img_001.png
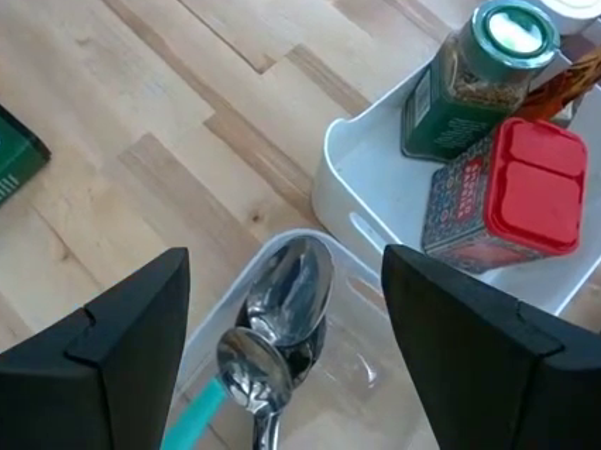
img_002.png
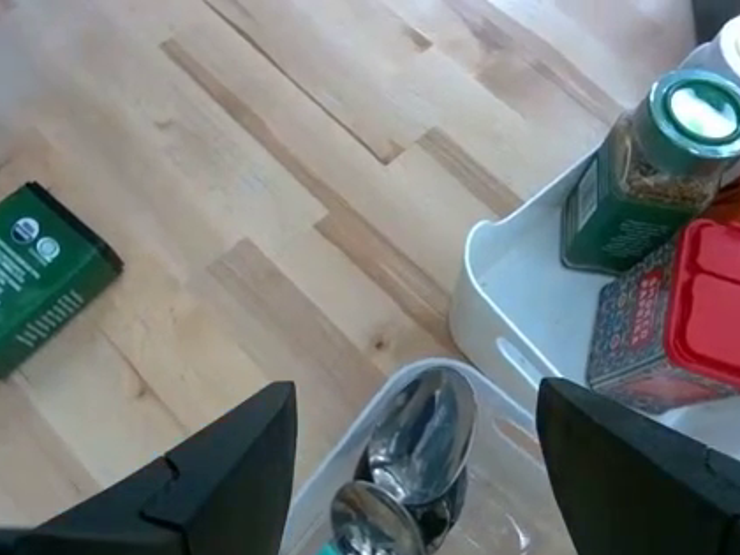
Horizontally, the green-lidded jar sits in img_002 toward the right.
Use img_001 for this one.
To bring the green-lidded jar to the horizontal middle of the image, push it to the left.
